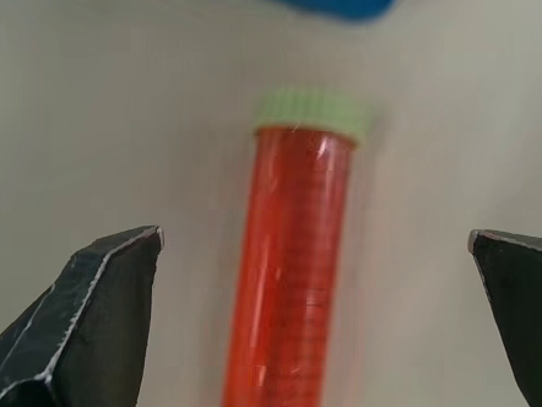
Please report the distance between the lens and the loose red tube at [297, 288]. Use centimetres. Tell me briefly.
About 14.1 cm from the camera.

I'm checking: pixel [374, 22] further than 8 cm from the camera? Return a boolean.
True

